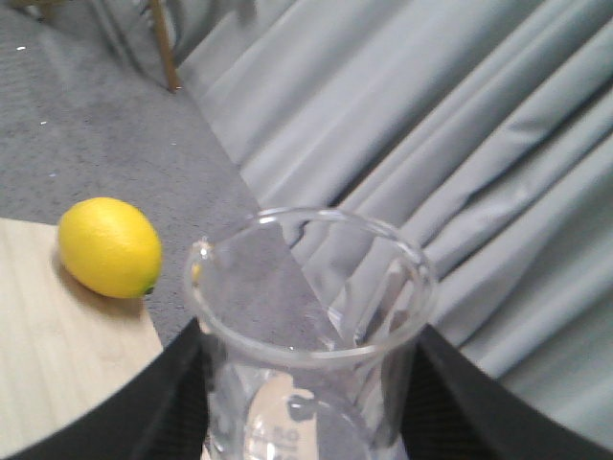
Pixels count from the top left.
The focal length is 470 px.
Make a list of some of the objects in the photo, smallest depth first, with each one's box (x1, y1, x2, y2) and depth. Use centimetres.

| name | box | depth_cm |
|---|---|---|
| light wooden board | [0, 218, 162, 457] | 31.4 |
| yellow lemon | [58, 197, 162, 298] | 33.5 |
| gray curtain | [180, 0, 613, 448] | 59.6 |

